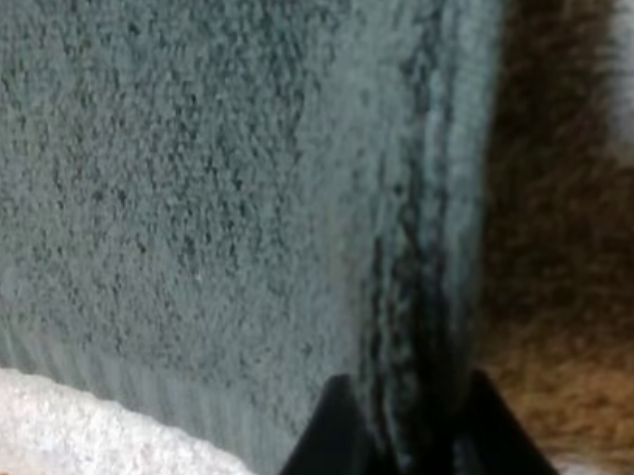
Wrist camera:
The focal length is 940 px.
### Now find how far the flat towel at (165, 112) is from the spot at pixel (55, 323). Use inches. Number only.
2.9

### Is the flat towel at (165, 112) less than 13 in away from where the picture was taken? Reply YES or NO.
YES

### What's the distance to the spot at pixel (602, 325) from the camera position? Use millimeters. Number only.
111

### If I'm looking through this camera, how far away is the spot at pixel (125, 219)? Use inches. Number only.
6.4

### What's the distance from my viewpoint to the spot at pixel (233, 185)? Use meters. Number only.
0.141

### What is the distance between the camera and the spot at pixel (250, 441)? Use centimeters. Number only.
17.1

